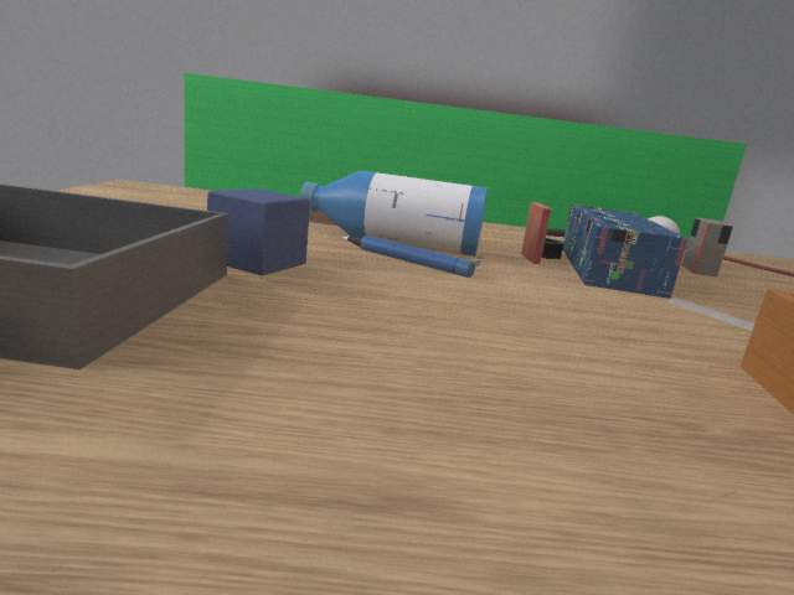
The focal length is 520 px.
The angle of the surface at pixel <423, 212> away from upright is 11°.
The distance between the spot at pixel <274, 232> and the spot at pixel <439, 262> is 0.145 m.
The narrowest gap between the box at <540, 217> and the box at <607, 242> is 0.034 m.
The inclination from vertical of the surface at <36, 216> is 0°.
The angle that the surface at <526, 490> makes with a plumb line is 90°.
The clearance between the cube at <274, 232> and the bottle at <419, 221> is 0.101 m.
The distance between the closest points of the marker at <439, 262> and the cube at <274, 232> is 0.081 m.
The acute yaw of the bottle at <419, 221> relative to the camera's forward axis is 80°.
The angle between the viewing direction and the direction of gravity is 73°.
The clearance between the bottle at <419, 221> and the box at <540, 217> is 0.048 m.
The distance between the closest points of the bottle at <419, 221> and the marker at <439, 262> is 0.018 m.
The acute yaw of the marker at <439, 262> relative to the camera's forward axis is 60°.
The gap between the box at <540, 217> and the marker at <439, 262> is 0.108 m.
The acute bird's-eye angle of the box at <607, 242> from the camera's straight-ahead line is 9°.
